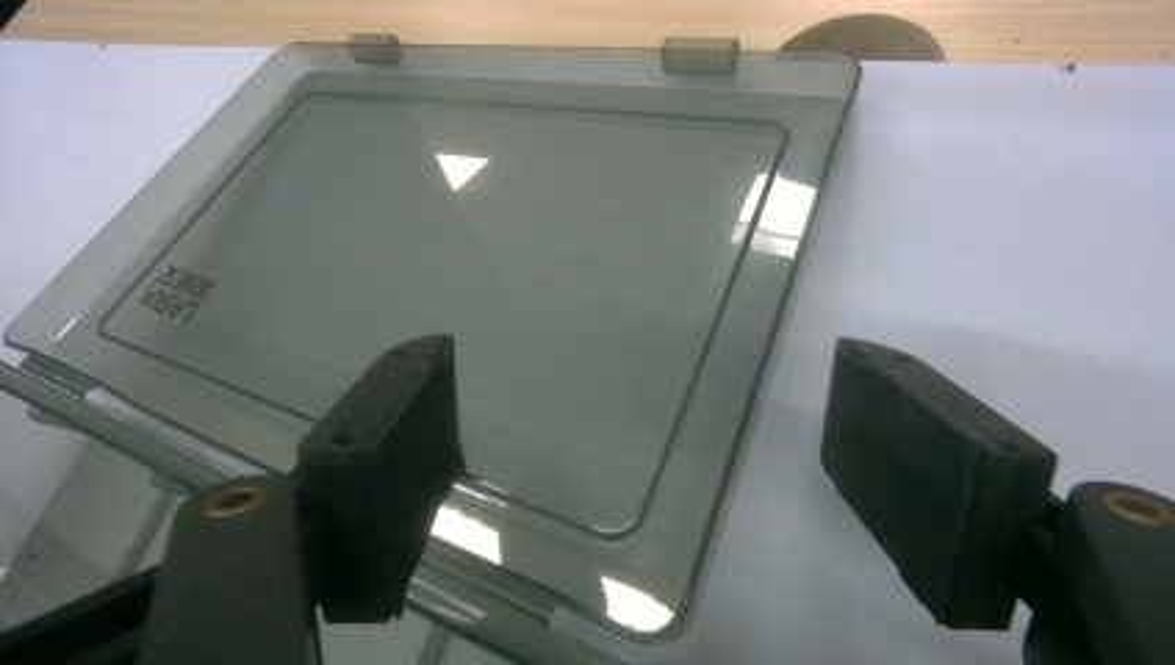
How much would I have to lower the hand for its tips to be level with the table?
approximately 0.024 m
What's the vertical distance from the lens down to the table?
approximately 0.127 m
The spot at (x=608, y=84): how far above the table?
approximately 0.000 m
